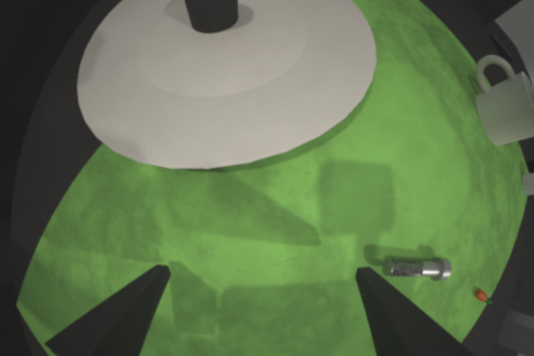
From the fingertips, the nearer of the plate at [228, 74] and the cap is the plate.
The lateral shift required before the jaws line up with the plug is 23 centimeters right.
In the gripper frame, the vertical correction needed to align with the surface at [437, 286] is 4 centimeters down.
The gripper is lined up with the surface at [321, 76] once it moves 4 centimeters right and 11 centimeters up.
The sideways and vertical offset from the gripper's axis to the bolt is 11 centimeters right and 1 centimeter down.
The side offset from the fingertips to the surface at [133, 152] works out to 7 centimeters left.
